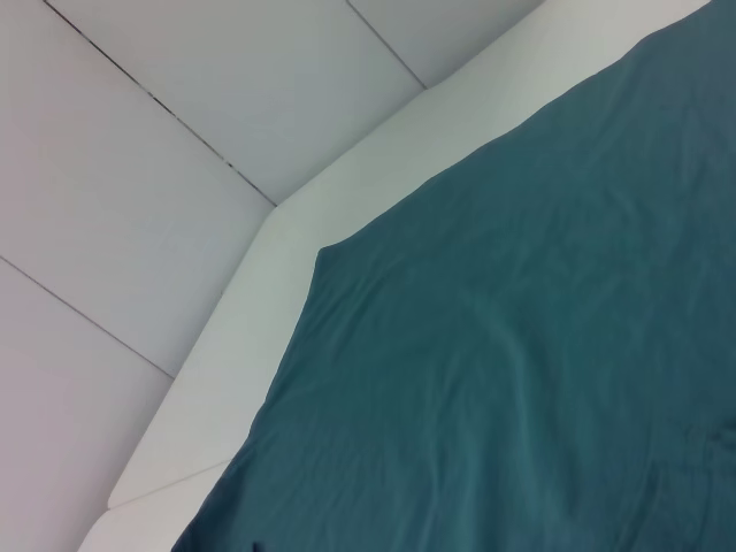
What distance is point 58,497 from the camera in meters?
0.880

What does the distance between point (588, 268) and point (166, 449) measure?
0.591 meters

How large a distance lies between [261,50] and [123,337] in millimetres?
465

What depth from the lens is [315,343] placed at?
27.02 inches

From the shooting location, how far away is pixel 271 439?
0.615 m

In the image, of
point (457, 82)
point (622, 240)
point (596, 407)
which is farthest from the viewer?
point (457, 82)

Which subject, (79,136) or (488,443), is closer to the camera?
(488,443)

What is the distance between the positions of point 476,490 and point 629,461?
9.3 cm

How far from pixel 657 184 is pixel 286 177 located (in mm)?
840

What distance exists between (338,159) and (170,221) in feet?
0.939

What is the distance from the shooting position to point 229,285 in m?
1.136

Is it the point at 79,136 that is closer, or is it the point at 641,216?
the point at 641,216

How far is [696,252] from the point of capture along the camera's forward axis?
37.7 cm

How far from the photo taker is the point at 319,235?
936 mm

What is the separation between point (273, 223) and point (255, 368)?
0.448 m

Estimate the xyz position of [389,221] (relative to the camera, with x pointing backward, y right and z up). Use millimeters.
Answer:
(-756, 16, 63)

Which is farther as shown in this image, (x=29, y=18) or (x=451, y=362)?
(x=29, y=18)

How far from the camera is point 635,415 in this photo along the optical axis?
334 mm

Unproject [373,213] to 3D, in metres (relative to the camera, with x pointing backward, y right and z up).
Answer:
(-0.827, -0.002, 0.079)

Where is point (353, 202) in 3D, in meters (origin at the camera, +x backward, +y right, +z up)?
(-0.912, -0.027, 0.100)

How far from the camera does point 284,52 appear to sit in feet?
3.368

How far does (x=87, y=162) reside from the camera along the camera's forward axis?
1.051 m

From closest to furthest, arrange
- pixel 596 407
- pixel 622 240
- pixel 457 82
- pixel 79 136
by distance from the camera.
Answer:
pixel 596 407
pixel 622 240
pixel 457 82
pixel 79 136
